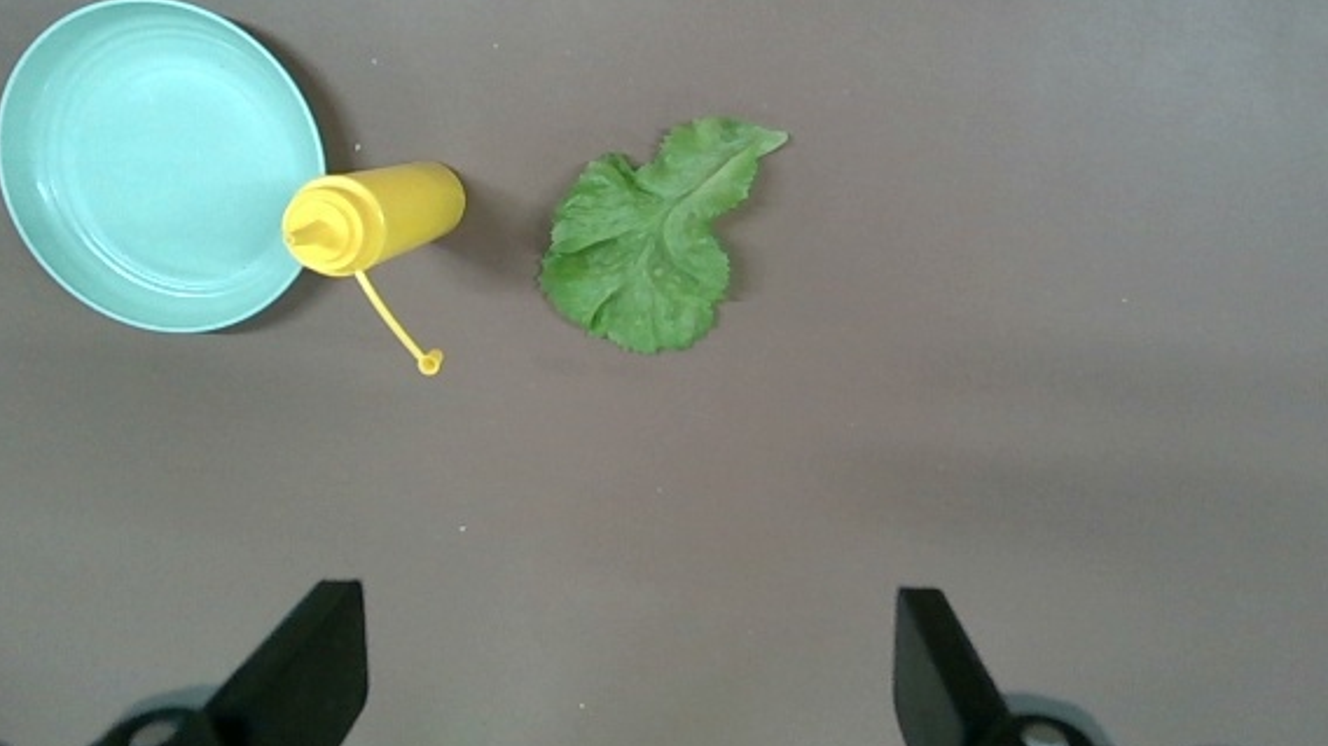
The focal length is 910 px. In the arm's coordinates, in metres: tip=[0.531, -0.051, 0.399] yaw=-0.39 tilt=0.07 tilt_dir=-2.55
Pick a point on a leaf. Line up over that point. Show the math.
Leaf: at (637, 263)
Spot straight below the gripper: (697, 266)
Error right in the image ~ -0.038 m
Error up in the image ~ 0.002 m
Image right, in the arm's axes = (cos(yaw), sin(yaw)) = (cos(-0.39), sin(-0.39)) = (0.925, -0.380)
Image up, in the arm's axes = (-sin(yaw), cos(yaw)) = (0.380, 0.925)
Move = error right * image right + error up * image up = -0.038 * (0.925, -0.380) + 0.002 * (0.380, 0.925) = (-0.034, 0.016) m
New position = tip + move = (0.531, -0.051) + (-0.034, 0.016) = (0.497, -0.035) m
Length of the move = sqrt((-0.034)**2 + 0.016**2) = 0.038 m
Already lined up (within 0.02 m)? 0.038 >= 0.02, so no
